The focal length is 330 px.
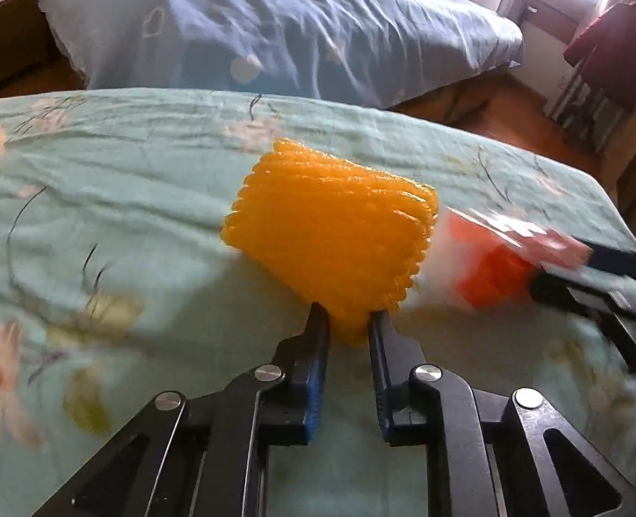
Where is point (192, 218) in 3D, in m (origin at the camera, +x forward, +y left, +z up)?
(0.161, 0.064, 0.019)

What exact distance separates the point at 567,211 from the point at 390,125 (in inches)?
6.89

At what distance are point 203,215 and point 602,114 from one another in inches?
100.48

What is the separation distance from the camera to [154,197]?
164mm

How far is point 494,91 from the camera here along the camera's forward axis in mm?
1387

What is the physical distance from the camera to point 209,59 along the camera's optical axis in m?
0.271

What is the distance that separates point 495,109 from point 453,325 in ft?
6.154

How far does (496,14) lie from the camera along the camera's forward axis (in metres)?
1.045

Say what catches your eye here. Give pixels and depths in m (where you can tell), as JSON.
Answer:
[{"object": "green floral bedspread", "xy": [121, 207], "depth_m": 0.156}, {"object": "clothes rack", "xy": [613, 56]}, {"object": "orange foam net sleeve", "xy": [330, 240]}]

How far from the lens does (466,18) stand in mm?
680

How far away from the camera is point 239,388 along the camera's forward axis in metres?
0.077

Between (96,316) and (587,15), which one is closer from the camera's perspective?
(96,316)

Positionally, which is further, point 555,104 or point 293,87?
point 555,104

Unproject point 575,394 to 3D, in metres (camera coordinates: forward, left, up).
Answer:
(0.132, -0.140, -0.081)

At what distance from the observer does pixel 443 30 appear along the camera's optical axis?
569 mm

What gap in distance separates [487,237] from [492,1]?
1.874 m

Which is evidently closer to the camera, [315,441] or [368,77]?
[315,441]

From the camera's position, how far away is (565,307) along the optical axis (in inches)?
4.65
